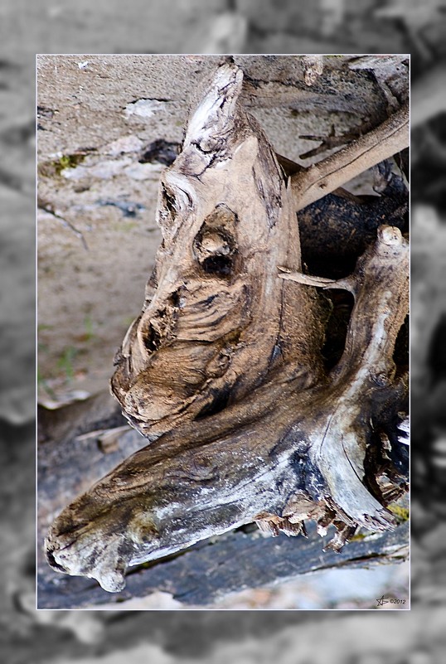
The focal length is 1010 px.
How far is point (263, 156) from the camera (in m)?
1.317
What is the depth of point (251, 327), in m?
1.350
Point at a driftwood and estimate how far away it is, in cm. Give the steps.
Location: (245, 371)
Edge pixels: (216, 533), (241, 73)
Size in the image = √((241 - 216)² + (533 - 73)²) = 461 px
Real size ≈ 60.0 cm
Distance = focal length · real size / size in the image = 1010 · 60.0 / 461 = 131.5 cm
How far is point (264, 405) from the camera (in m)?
1.317
